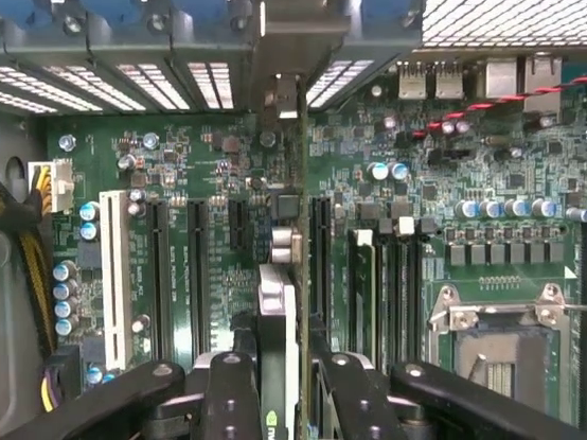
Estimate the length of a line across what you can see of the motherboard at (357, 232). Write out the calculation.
Real span ≈ 26.7 cm
Endpoints: (69, 212), (578, 249)
Span in the image = √((578 - 69)² + (249 - 212)²) = 510 px
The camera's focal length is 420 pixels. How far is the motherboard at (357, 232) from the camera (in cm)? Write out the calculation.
Distance = focal length · real span / span in the image = 420 · 26.7 / 510 = 22.0 cm
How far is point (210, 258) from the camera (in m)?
0.214
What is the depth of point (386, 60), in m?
0.119
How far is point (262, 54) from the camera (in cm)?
10.9
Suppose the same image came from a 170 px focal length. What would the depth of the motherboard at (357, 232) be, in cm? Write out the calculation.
Distance = focal length · real span / span in the image = 170 · 26.7 / 510 = 8.9 cm
